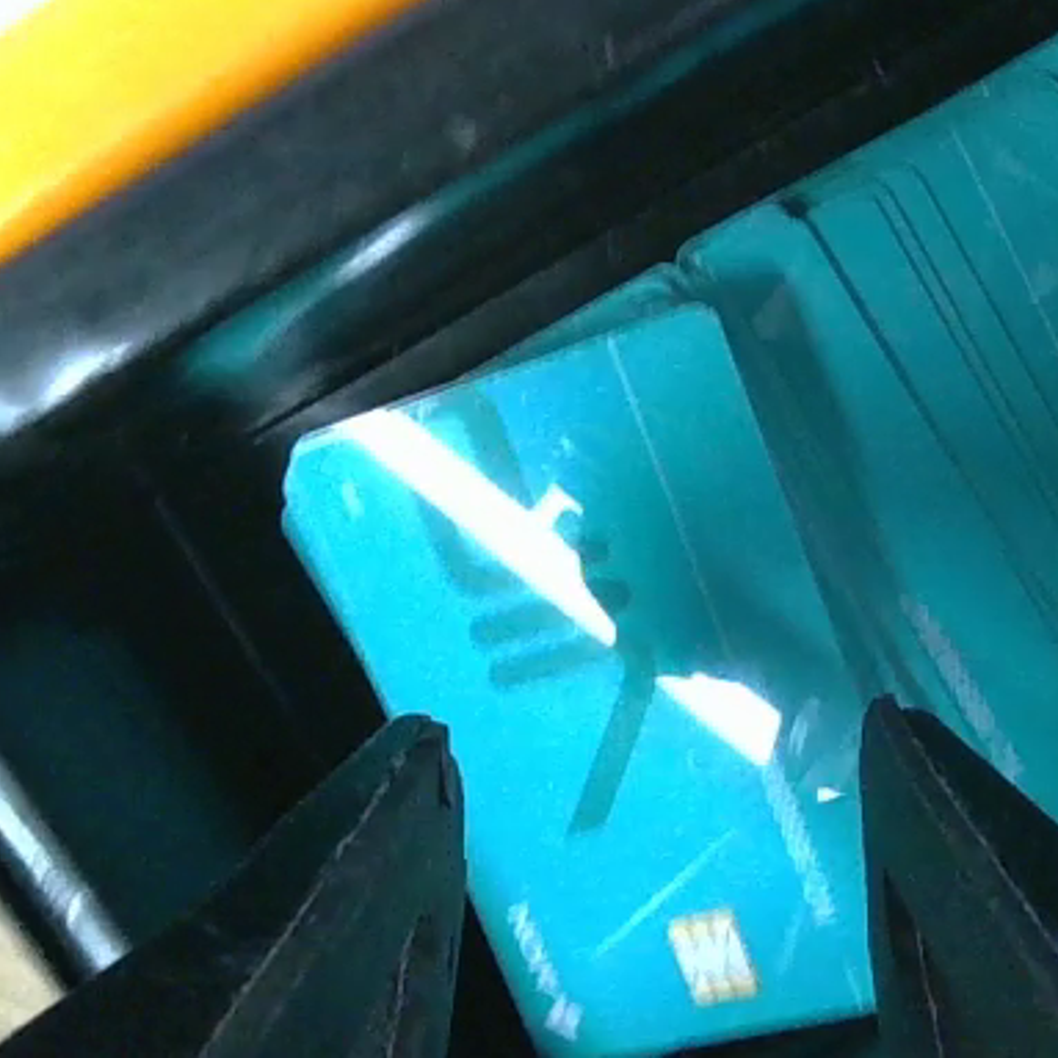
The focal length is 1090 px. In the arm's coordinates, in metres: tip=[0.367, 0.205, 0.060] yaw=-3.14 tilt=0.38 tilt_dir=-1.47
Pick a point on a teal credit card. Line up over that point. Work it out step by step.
Teal credit card: pixel (551, 548)
Where the gripper would land: (671, 661)
Gap right in the image ≈ -0.014 m
Gap up in the image ≈ 0.013 m
Image right, in the arm's axes = (cos(yaw), sin(yaw)) = (cos(-3.14), sin(-3.14)) = (-1.000, -0.002)
Image up, in the arm's axes = (-sin(yaw), cos(yaw)) = (0.002, -1.000)
Move = gap right · image right + gap up · image up = -0.014 · (-1.000, -0.002) + 0.013 · (0.002, -1.000) = (0.014, -0.013) m
Goal = tip + move = (0.367, 0.205) + (0.014, -0.013) = (0.381, 0.192) m
Distance to move = √(0.014² + (-0.013)²) = 0.019 m
Lined up before the move (within 0.02 m)? 0.019 < 0.02, so yes
